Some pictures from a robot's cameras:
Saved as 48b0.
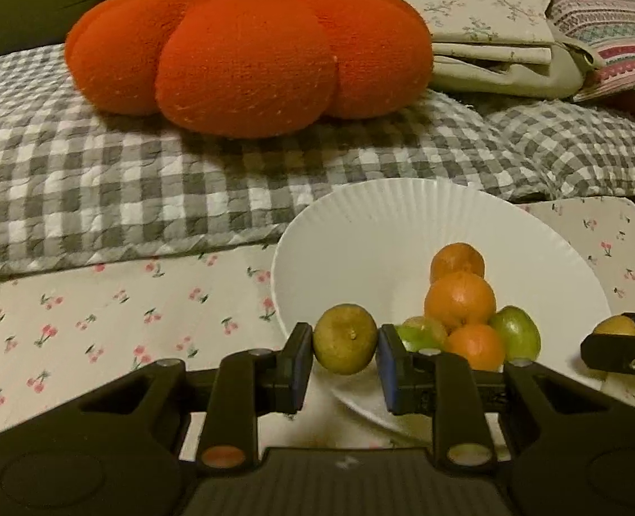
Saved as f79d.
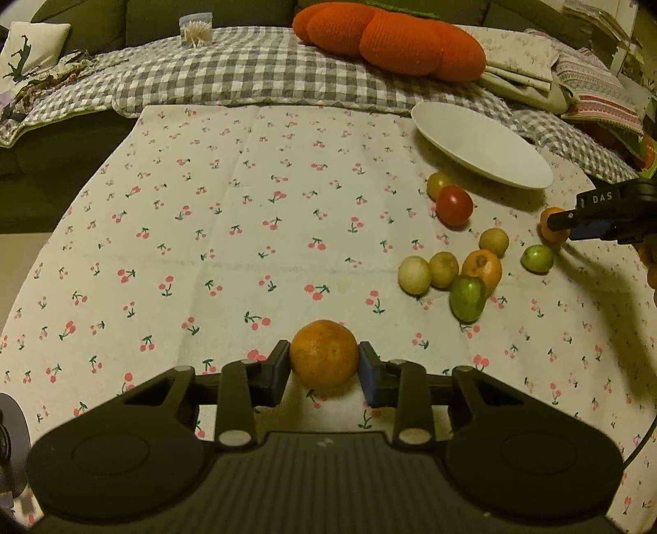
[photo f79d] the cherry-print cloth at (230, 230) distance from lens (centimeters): 24.2
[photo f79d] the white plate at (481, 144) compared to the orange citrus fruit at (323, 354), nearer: orange citrus fruit
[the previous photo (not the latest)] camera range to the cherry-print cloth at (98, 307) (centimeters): 24.6
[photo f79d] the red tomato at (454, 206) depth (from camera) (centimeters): 25.9
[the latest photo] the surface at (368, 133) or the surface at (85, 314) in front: surface at (85, 314)
